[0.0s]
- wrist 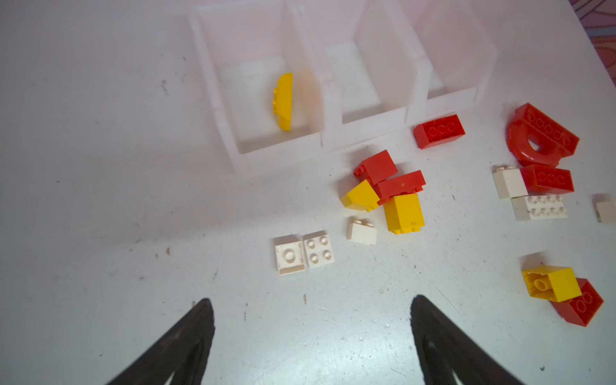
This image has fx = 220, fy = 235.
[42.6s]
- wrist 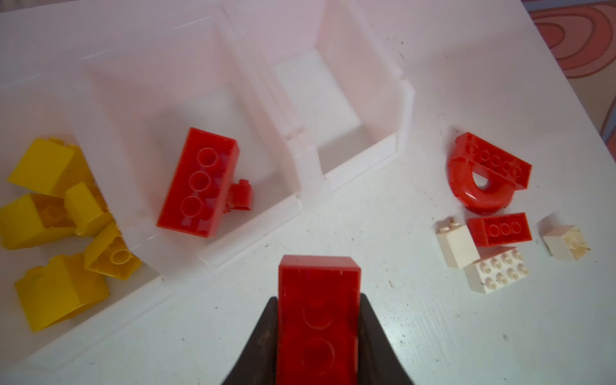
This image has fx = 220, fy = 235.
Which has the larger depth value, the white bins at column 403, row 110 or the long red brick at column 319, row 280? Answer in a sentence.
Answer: My answer is the white bins.
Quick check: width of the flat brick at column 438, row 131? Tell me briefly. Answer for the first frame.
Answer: Somewhere near 3.5cm.
